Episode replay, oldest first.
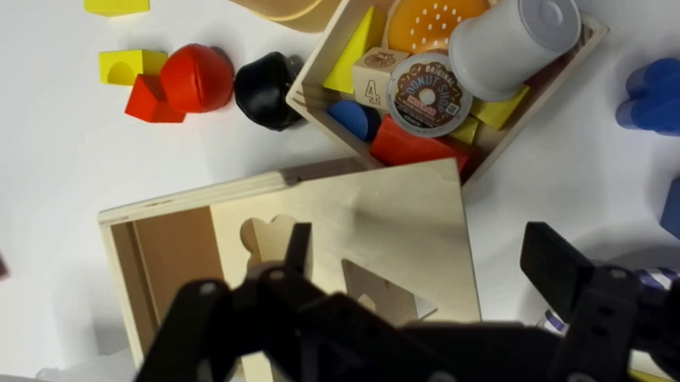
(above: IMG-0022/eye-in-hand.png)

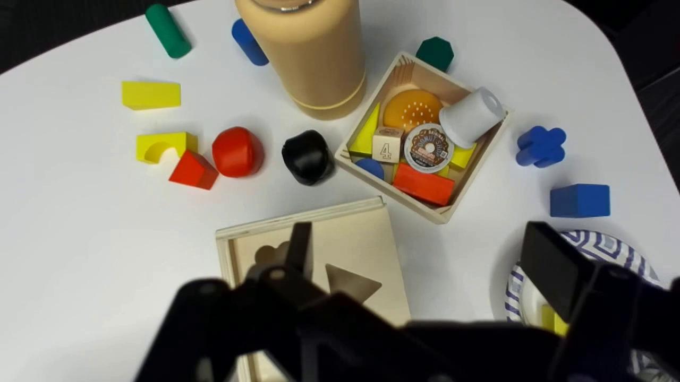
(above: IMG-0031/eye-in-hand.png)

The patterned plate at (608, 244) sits forty-one centimetres from the camera.
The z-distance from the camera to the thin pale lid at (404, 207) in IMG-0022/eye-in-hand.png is seventeen centimetres.
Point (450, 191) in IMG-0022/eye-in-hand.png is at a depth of sixteen centimetres.
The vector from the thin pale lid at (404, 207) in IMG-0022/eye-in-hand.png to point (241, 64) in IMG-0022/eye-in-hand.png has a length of twenty-five centimetres.
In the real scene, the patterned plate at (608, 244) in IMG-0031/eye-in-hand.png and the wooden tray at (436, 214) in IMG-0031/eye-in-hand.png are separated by nineteen centimetres, point to point.
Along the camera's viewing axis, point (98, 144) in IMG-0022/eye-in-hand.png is forty-five centimetres out.
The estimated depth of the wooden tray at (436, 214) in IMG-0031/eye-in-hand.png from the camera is thirty-nine centimetres.
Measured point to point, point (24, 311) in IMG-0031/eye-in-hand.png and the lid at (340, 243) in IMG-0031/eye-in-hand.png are forty-three centimetres apart.
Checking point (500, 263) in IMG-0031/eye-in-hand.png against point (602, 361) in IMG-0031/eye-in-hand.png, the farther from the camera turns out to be point (500, 263) in IMG-0031/eye-in-hand.png.
